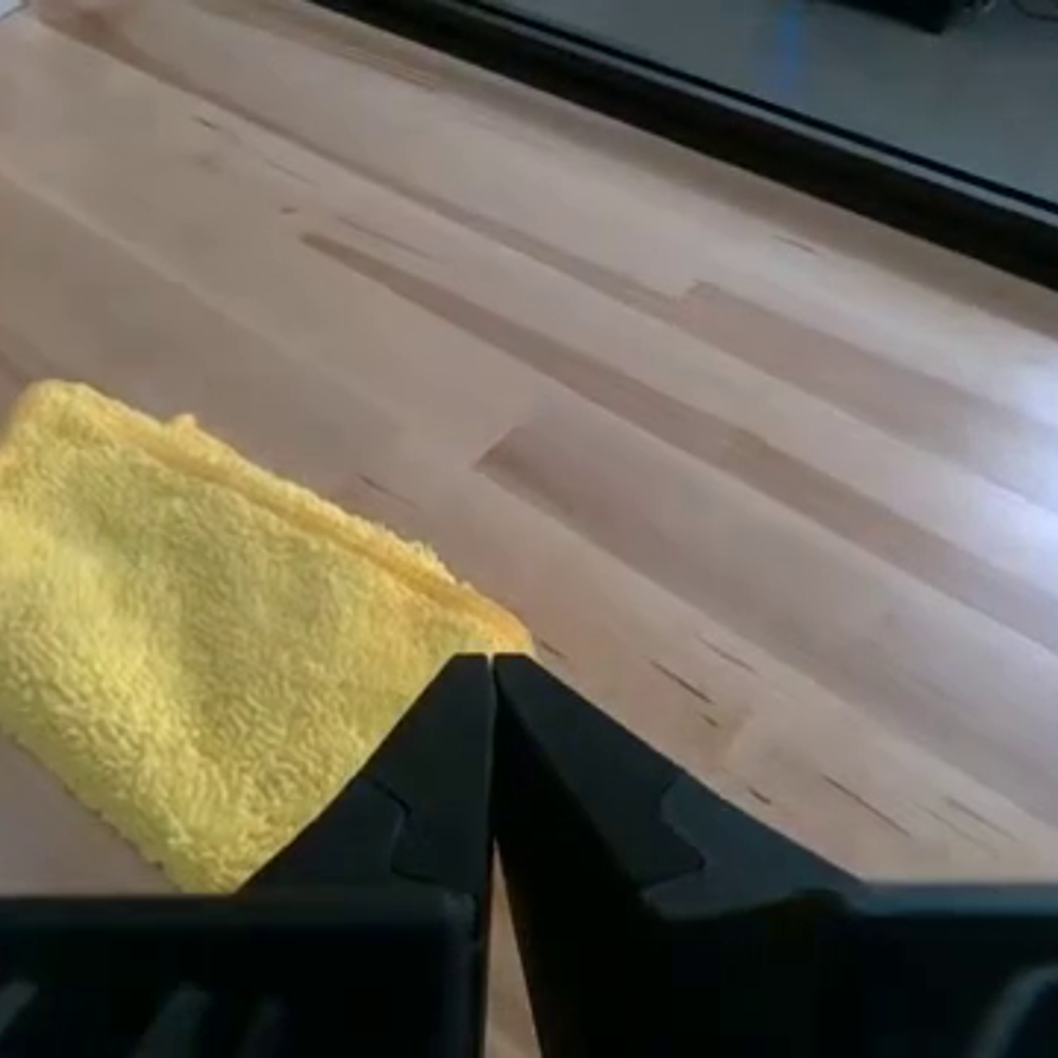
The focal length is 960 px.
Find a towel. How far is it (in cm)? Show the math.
Position in the image: (160, 630)
Endpoints: (27, 751), (272, 474)
Apparent size = sqrt((272 - 27)**2 + (751 - 474)**2) = 370 px
Actual size ~ 8.6 cm
Depth = focal length * actual size / apparent size = 960 * 8.6 / 370 = 22.3 cm
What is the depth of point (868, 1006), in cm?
3.6
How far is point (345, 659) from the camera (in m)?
0.212
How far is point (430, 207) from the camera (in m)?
0.349
